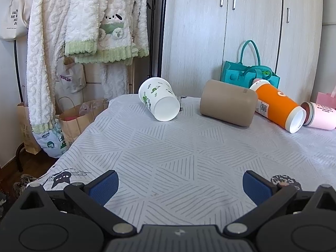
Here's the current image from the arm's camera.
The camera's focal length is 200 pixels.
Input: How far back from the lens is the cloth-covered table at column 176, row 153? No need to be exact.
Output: About 276 mm
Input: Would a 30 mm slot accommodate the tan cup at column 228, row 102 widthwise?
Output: No
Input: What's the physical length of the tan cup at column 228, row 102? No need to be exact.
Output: About 107 mm
